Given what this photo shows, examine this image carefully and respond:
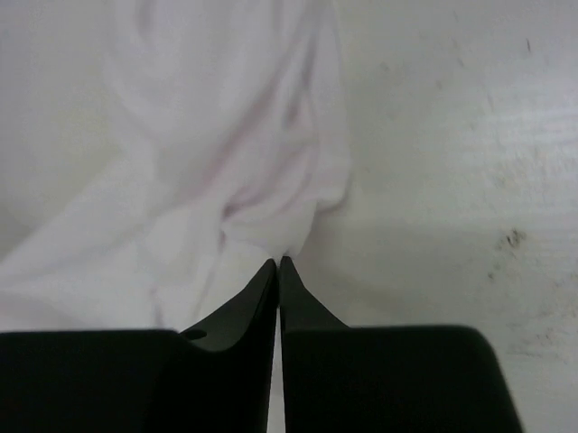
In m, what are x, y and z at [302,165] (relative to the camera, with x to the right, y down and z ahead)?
(0.006, -0.029, 0.194)

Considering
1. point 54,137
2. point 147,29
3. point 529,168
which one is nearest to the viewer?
point 529,168

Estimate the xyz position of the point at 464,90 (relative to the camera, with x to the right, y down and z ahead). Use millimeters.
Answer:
(76, -57, 155)

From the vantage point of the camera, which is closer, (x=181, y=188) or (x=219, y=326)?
(x=219, y=326)

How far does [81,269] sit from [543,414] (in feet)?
1.003

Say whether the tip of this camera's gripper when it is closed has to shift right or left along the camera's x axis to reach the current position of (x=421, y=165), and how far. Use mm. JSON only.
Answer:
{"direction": "right", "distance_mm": 66}

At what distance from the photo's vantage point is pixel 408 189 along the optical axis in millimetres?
168

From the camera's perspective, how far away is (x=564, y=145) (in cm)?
13.9

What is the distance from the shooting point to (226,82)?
20.9 centimetres

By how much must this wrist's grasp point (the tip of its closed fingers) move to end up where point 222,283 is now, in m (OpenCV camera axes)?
(-0.038, 0.021, 0.076)

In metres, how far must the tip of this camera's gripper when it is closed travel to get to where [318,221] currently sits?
0.050

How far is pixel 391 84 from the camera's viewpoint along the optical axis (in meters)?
0.170

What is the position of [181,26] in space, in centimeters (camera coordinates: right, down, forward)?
(-7.0, -12.4, 22.6)

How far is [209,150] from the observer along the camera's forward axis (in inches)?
8.52

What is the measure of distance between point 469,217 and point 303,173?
0.084 m

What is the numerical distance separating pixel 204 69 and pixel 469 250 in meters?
0.181

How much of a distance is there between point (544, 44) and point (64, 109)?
0.338m

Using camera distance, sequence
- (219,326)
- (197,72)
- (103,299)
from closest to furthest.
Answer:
(219,326)
(197,72)
(103,299)

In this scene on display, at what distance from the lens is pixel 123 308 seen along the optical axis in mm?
264

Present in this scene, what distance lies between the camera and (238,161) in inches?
8.37

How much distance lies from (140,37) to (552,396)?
308 mm

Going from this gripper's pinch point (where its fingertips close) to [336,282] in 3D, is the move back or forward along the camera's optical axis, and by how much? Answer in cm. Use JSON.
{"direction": "forward", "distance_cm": 3.9}

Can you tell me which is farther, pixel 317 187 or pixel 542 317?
pixel 317 187

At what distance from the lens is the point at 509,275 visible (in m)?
0.149

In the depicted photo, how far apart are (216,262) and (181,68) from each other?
0.127 m

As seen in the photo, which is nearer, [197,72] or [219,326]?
[219,326]

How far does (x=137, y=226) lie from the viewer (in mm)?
254
